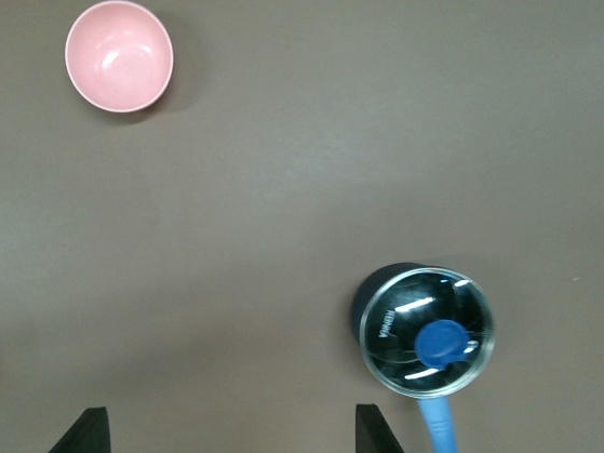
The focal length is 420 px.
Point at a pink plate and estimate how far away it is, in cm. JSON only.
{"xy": [120, 56], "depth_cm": 56.3}
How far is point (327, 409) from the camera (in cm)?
63.1
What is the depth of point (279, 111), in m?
0.584
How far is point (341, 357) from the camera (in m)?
0.622
